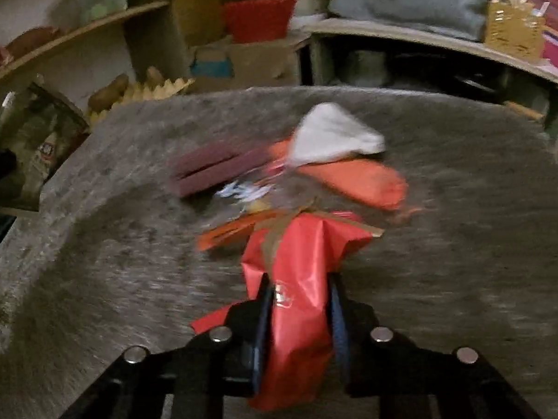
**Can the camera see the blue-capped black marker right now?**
no

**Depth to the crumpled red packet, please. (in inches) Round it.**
approx. 4 in

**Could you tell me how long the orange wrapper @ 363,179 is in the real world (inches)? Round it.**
approx. 3 in

